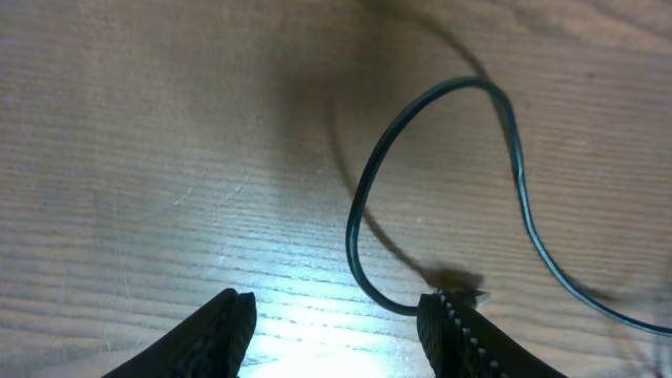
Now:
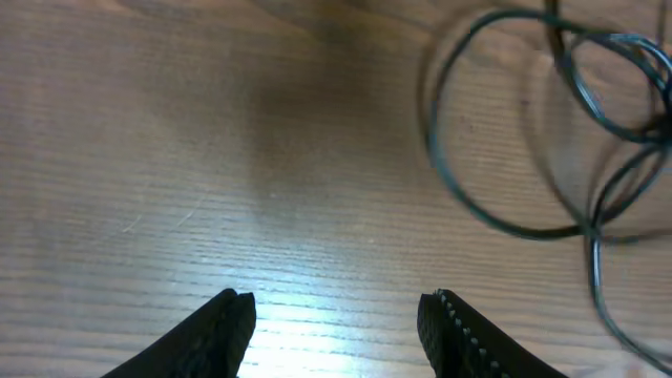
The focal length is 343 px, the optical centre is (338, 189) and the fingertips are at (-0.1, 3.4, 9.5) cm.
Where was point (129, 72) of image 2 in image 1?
[181, 46]
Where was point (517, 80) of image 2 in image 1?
[583, 51]
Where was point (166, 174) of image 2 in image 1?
[215, 148]
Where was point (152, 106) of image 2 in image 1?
[202, 80]
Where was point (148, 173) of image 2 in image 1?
[198, 147]
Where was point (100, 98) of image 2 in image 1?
[153, 71]
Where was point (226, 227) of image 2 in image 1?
[273, 202]
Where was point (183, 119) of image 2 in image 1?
[232, 93]
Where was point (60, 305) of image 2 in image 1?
[117, 272]
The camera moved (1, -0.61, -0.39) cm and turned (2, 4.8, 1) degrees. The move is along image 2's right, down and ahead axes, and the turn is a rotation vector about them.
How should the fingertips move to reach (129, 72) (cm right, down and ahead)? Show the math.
In image 1: (181, 46)
Lens distortion: small
Corrected for the turn = (181, 46) rotated by (-2, -4.8, -1) degrees = (145, 57)
Disparity in x = 145 - 129 = 16 px
Pixels from centre = 145 - 338 = -193 px
Depth = (focal length · move right - pixels from centre · move ahead) / disparity = (343 · 1 - (-193) · (-0.39)) / 16 = (343 - 75.27) / 16 = 267.73 / 16 = 16.7 cm
Right of the camera ≈ -10.3 cm
Down from the camera ≈ -5.8 cm
From the fingertips = (right, down, depth) - fingertips = (-10.3, -5.8, 16.7) - (-0.1, 3.4, 9.5) = (-10.2, -9.2, 7.2) cm
Would the fingertips close on that exact spot? no
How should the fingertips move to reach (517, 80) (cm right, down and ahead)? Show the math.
In image 1: (583, 51)
Lens distortion: small, but there's too little parallax to triangulate reliably
Depth by eye ≈ 19.8 cm
Right of the camera = (x - centre x) · depth / focal length = (517 - 338) · 19.8 / 343 = 10.3 cm
Down from the camera = (y - centre y) · depth / focal length = (80 - 189) · 19.8 / 343 = -6.3 cm
From the fingertips = (right, down, depth) - fingertips = (10.3, -6.3, 19.8) - (-0.1, 3.4, 9.5) = (10.4, -9.7, 10.3) cm
Would the fingertips close on that exact spot? no
